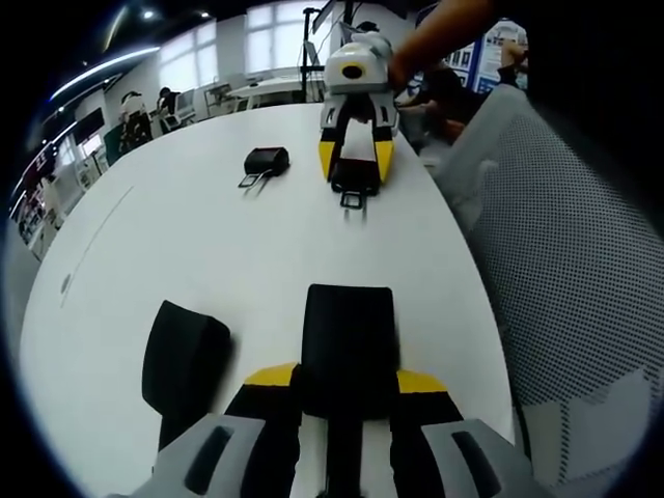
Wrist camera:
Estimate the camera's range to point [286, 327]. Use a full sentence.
Relative to the camera, point [286, 327] sits at a depth of 0.14 meters.
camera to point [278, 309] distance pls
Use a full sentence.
Looking through the camera, point [278, 309] is about 0.15 meters away.
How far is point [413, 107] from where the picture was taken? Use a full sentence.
The range from the camera to point [413, 107] is 0.76 meters.
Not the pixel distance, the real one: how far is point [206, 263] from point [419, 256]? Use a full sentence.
The distance of point [206, 263] from point [419, 256] is about 0.19 meters.
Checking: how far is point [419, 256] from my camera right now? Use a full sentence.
The camera is separated from point [419, 256] by 0.18 meters.
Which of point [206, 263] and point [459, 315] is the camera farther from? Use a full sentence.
Seen from the camera, of point [206, 263] and point [459, 315] the further one is point [206, 263].
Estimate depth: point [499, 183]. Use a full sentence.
The camera's distance to point [499, 183] comes out to 0.18 meters.
